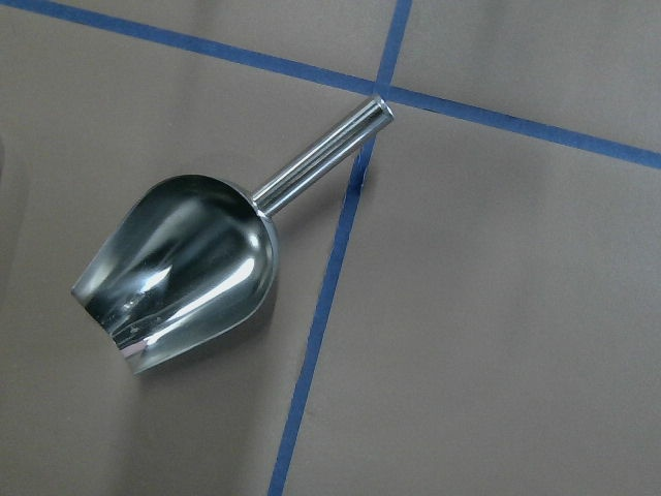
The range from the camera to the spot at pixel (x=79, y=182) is 12.9 inches.
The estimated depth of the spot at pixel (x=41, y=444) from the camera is 13.2 inches.
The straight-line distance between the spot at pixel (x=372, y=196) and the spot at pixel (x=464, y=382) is 5.5 inches.
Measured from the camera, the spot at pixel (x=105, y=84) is 12.8 inches away.
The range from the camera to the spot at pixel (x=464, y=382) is 12.8 inches.
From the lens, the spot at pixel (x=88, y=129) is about 12.8 inches away.
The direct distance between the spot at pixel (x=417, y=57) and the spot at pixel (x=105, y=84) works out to 8.3 inches.
